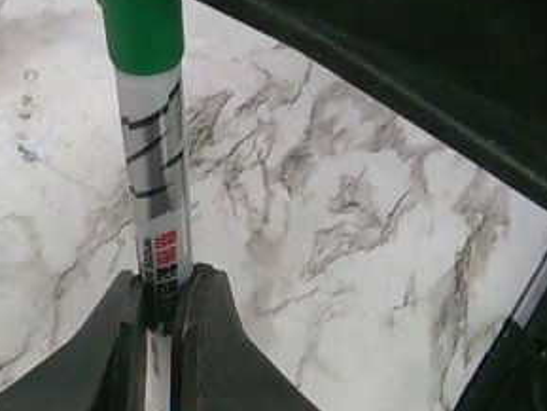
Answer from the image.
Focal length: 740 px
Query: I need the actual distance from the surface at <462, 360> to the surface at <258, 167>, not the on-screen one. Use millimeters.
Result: 160
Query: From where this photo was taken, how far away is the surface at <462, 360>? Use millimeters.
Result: 421
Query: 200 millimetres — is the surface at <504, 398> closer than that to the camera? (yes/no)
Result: no
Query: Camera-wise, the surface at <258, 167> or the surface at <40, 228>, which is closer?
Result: surface at <40, 228>
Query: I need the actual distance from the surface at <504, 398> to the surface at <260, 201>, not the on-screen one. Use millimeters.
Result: 179
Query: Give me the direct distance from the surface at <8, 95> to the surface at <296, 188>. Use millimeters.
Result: 150
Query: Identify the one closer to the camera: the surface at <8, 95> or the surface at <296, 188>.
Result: surface at <8, 95>
